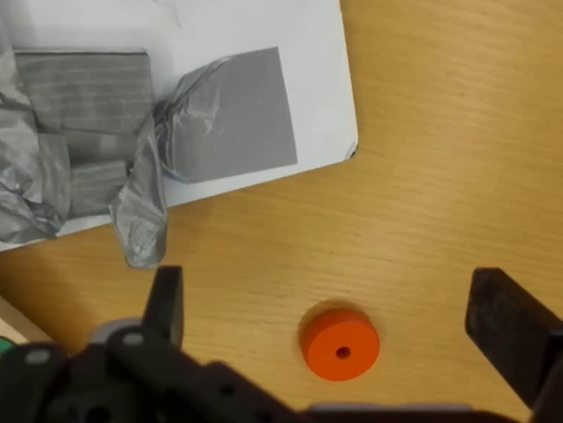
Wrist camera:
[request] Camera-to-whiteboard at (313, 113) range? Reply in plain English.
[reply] About 21.2 cm from the camera.
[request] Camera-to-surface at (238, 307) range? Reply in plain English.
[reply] About 25.0 cm from the camera.
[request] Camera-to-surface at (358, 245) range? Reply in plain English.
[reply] About 24.9 cm from the camera.
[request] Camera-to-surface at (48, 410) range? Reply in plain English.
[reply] About 9.1 cm from the camera.
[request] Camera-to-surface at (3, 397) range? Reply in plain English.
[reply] About 9.1 cm from the camera.
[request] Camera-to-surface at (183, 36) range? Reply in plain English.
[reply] About 19.1 cm from the camera.
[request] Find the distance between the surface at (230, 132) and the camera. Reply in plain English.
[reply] Estimated at 20.8 cm.
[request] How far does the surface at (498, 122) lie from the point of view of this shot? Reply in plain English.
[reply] That's 23.7 cm.
